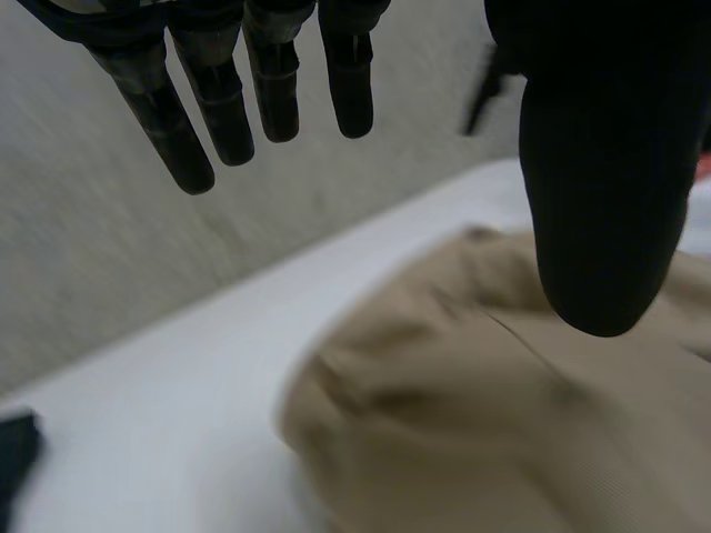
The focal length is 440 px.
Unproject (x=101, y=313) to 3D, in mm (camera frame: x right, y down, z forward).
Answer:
(-378, 64, 642)

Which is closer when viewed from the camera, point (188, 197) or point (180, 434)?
point (180, 434)

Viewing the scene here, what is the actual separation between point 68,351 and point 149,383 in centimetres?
23.0

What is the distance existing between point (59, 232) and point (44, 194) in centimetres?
5.3

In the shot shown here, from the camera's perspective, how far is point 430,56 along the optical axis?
2.851 feet

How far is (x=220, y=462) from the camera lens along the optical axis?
327 mm

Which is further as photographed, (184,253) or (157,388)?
(184,253)

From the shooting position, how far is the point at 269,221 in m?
0.754

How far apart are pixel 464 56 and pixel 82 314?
86.0 cm

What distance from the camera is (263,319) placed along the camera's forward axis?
1.814 feet

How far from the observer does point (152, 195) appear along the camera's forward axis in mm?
653

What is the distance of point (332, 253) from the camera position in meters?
0.720

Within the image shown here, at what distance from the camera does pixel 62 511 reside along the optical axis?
0.329m

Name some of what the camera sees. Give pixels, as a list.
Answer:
- tan garment [500,423]

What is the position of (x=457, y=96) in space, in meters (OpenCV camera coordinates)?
(0.213, -0.370, 0.920)

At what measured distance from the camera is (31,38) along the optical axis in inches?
21.74

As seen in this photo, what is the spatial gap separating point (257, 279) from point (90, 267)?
0.799 ft
